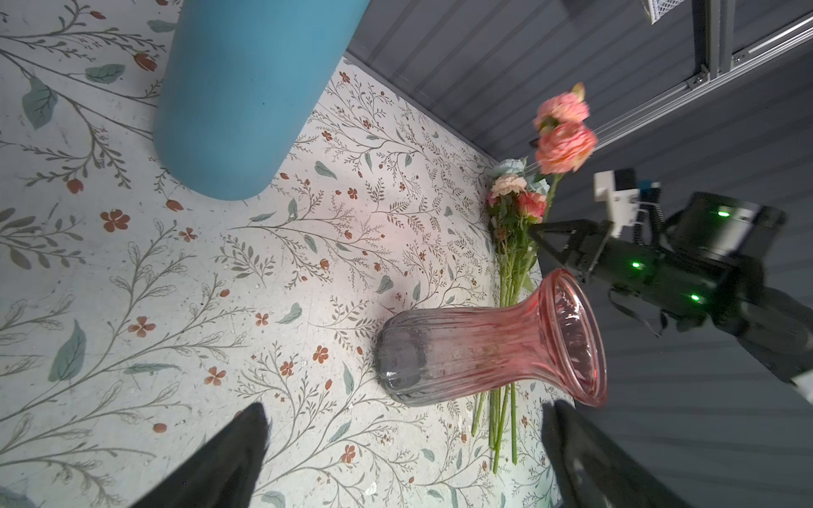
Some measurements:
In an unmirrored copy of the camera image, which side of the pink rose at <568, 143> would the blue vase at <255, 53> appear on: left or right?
left
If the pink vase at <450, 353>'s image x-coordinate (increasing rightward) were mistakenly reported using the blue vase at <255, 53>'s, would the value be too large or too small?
too small
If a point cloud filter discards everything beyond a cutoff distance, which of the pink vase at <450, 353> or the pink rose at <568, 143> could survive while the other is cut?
the pink vase
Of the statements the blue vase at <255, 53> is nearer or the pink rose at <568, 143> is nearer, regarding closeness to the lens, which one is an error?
the pink rose is nearer
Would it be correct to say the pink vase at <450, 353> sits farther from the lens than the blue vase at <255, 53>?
yes
